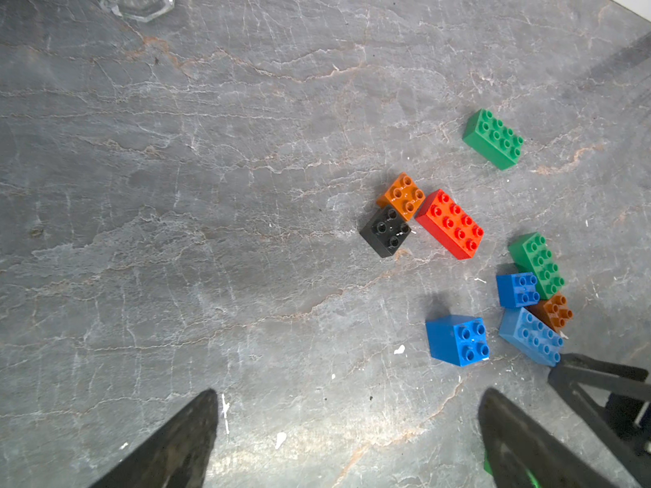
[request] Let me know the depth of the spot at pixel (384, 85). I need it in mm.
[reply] 279
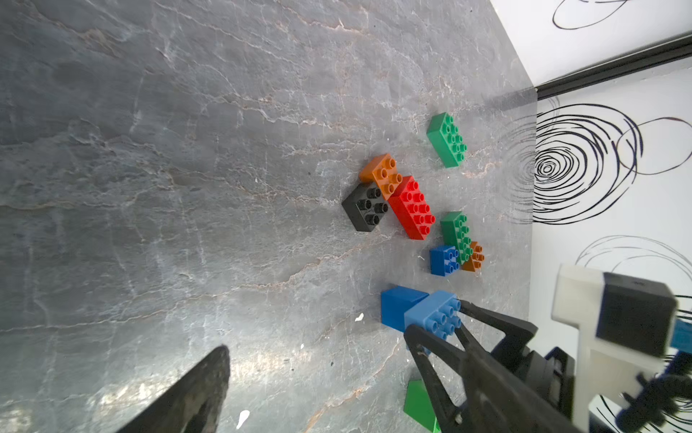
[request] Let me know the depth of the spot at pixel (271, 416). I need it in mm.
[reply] 178
